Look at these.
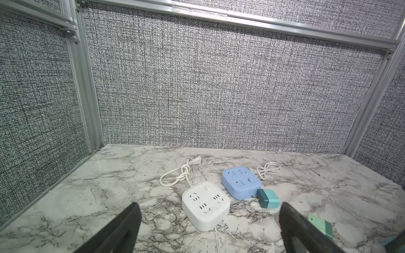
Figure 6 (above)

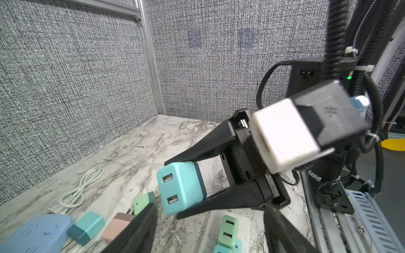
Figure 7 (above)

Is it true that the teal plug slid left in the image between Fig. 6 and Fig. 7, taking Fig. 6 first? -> Yes.
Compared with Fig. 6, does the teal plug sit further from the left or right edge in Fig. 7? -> Right.
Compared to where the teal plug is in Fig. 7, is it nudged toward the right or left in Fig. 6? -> Right.
